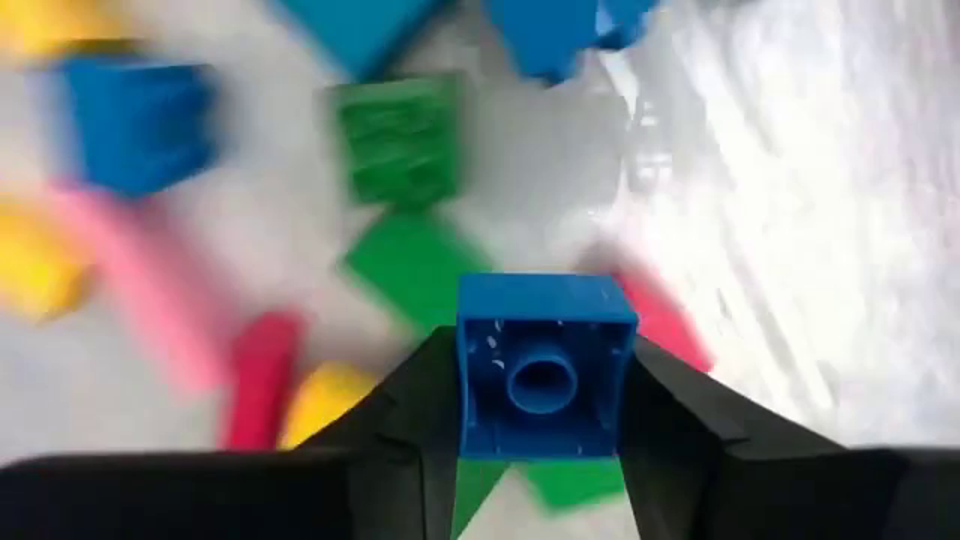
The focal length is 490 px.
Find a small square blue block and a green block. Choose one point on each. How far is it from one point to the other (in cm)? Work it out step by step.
Small square blue block: pixel (534, 404), depth ≈ 8.7 cm
Green block: pixel (398, 113), depth ≈ 12.7 cm
Difference across the image ≈ 7.2 cm
Depth difference = 12.7 − 8.7 = 4.0 cm
Straight-line distance = √(difference across the image² + depth difference²) = √(7.2² + 4.0²) = 8.2 cm
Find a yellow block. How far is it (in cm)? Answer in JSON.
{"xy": [41, 267], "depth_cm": 16.3}
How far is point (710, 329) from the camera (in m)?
0.167
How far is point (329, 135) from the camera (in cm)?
15.2
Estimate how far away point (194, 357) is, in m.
0.160
